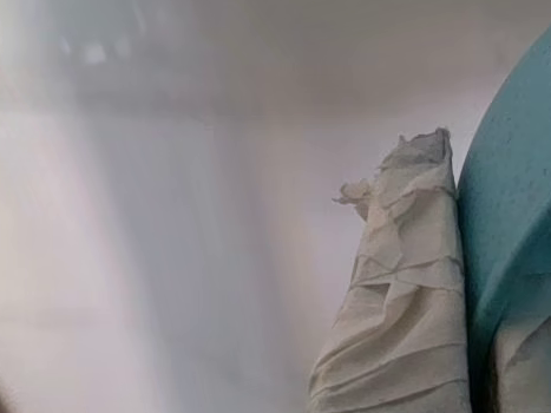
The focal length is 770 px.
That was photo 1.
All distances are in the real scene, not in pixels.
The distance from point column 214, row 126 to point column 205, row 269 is 8 cm.
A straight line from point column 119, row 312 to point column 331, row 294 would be 11 cm long.
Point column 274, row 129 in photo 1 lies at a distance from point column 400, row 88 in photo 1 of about 6 cm.
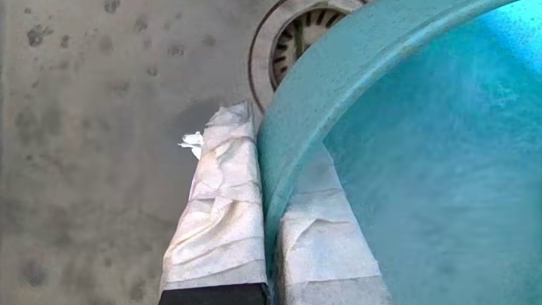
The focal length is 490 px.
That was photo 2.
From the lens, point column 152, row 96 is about 34 cm away.
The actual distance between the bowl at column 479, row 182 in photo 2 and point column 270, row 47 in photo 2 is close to 21 cm.
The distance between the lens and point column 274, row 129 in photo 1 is 36 cm.
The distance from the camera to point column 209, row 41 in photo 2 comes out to 35 cm.
